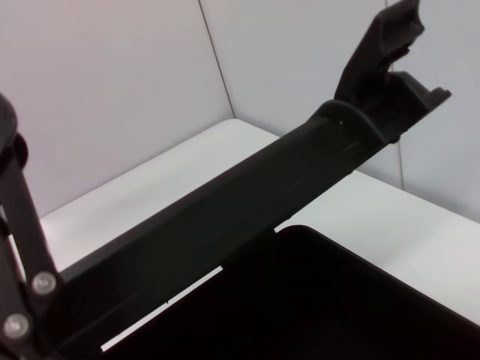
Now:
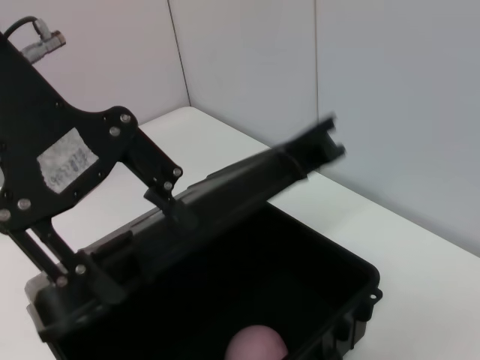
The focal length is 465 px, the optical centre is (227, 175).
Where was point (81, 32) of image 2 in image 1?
[93, 41]
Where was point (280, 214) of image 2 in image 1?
[356, 262]
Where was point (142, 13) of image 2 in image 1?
[165, 12]
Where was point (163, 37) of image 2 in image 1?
[193, 38]
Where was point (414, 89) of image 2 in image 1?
out of view
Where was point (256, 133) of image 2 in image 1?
hidden
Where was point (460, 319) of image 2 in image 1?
out of view
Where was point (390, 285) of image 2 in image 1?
out of view
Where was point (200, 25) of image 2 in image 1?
[235, 16]
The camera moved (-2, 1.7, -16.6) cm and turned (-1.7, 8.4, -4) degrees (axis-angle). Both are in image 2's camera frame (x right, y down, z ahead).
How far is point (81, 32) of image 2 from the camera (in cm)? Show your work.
Same point in image 1: (93, 41)
Lens distortion: small
Without the rotation = (93, 41) rotated by (1.7, -8.4, 4) degrees = (25, 6)
Disparity in x = 25 - 81 = -56 px
Pixels from centre = 25 - 227 = -202 px
Depth = (focal length * move right - pixels from centre * move ahead) / disparity = (465 * (-2) - (-202) * (-16.6)) / (-56) = (-930 - 3353.2) / (-56) = -4283.2 / (-56) = 76.5 cm
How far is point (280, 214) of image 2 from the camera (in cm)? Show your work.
Same point in image 1: (356, 262)
Lens distortion: small
Without the rotation = (356, 262) rotated by (1.7, -8.4, 4) degrees = (279, 252)
Disparity in y = 252 - 214 = 38 px
Pixels from centre = 252 - 175 = 77 px
Depth = (focal length * move down - pixels from centre * move ahead) / disparity = (465 * 1.7 - 77 * (-16.6)) / 38 = (790.5 - (-1278.2)) / 38 = 2068.7 / 38 = 54.4 cm
